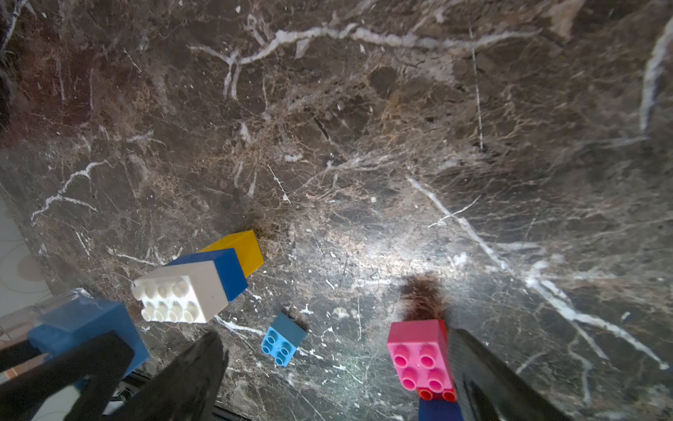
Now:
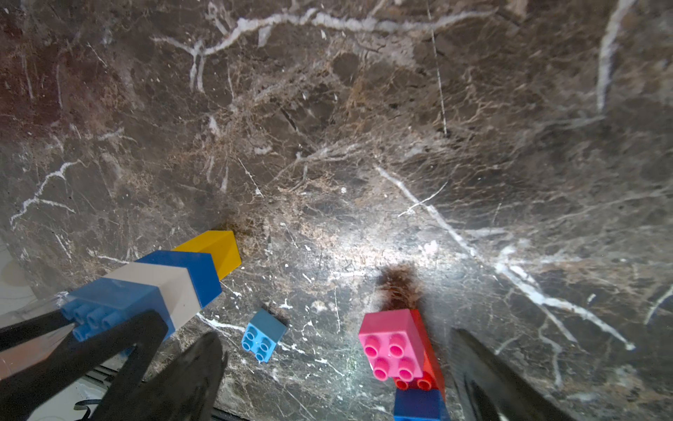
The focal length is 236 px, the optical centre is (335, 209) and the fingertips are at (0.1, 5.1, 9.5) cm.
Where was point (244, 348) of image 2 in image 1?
[263, 352]
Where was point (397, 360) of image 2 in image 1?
[426, 370]
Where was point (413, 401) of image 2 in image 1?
[435, 412]
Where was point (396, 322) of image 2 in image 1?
[426, 333]
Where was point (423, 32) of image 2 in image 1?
[464, 50]
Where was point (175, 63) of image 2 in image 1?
[210, 71]
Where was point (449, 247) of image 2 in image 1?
[479, 259]
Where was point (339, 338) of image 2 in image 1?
[359, 345]
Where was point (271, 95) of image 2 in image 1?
[305, 105]
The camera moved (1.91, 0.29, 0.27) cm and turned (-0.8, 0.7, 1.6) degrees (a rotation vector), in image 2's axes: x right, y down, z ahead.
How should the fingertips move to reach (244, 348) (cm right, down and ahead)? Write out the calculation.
In image 1: (263, 352)
Lens distortion: small
With the camera's turn undone = (263, 352) rotated by (0.8, -0.7, -1.6) degrees = (264, 350)
Shift in x = 264 - 244 = 20 px
Pixels from centre = 264 - 335 = -71 px
Depth = (focal length × move right - pixels from centre × move ahead) / shift = (236 × 1.91 - (-71) × 0.27) / 20 = (450.76 - (-19.17)) / 20 = 469.93 / 20 = 23.5 cm
Right of the camera ≈ -9.0 cm
Down from the camera ≈ 13.0 cm
From the fingertips = (right, down, depth) - fingertips = (-9.0, 13.0, 23.5) - (0.1, 5.1, 9.5) = (-9.1, 7.9, 14.0) cm
Between the fingers? no
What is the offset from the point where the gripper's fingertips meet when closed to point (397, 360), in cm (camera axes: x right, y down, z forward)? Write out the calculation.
In image 1: (426, 370)
Lens distortion: small
With the camera's turn undone = (426, 370) rotated by (0.8, -0.7, -1.6) degrees = (426, 362)
Shift in x = 426 - 397 = 29 px
Pixels from centre = 426 - 335 = 91 px
Depth = (focal length × move right - pixels from centre × move ahead) / shift = (236 × 1.91 - 91 × 0.27) / 29 = (450.76 - 24.57) / 29 = 426.19 / 29 = 14.7 cm
Right of the camera ≈ 3.9 cm
Down from the camera ≈ 8.8 cm
From the fingertips = (right, down, depth) - fingertips = (3.9, 8.8, 14.7) - (0.1, 5.1, 9.5) = (3.8, 3.7, 5.2) cm
Between the fingers? no
